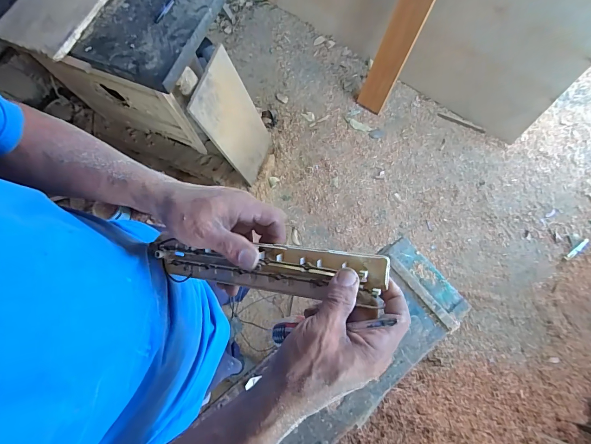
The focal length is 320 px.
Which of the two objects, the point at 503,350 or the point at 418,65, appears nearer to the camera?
the point at 503,350

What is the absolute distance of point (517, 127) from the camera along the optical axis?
1.45 meters

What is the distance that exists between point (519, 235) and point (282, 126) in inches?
47.30

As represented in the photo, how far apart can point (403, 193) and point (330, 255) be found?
4.228ft

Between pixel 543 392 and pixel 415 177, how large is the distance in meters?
0.96

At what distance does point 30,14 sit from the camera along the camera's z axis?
28.07 inches

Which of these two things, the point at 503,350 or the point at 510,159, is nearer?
the point at 503,350

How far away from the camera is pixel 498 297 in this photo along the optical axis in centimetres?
133.6

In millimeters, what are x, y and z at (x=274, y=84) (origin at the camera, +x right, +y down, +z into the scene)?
(-109, -729, 1676)

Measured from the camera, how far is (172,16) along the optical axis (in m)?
0.68

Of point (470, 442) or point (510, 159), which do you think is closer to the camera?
point (470, 442)

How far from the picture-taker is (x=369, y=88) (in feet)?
5.22

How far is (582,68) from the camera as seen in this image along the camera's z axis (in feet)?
4.00

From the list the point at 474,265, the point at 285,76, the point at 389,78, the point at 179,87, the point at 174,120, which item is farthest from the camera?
the point at 285,76

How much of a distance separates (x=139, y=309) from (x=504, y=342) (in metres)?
1.45

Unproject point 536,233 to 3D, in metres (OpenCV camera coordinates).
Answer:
(1.074, 0.051, 1.410)

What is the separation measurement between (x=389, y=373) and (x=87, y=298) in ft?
2.51

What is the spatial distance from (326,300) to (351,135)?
1412mm

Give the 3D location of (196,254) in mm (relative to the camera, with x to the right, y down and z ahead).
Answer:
(-105, 34, 337)

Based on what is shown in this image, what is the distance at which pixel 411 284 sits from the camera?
0.88 meters

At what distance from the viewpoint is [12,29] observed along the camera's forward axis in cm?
70.3

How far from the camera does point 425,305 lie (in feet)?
2.82

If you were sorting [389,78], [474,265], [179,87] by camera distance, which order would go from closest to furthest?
1. [179,87]
2. [474,265]
3. [389,78]
